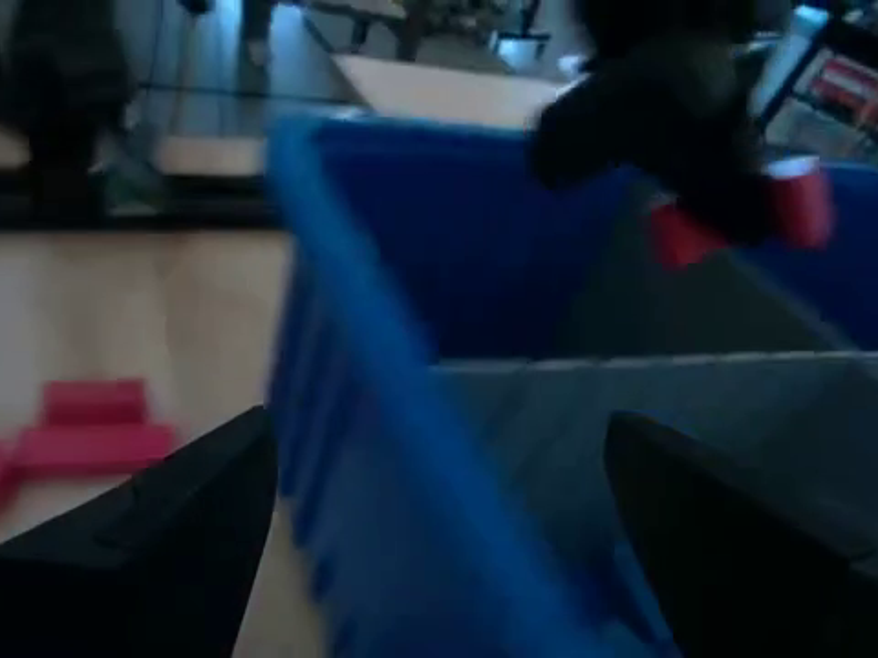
Relative to my fingertips, how far to the side is the red block at x=81, y=403, in metres? Answer in JSON. Use signs: + is right. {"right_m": -0.198}
Tell me how much farther the gripper must advance to line up with the red block at x=81, y=403. I need it in metres. Answer in JSON. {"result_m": 0.228}
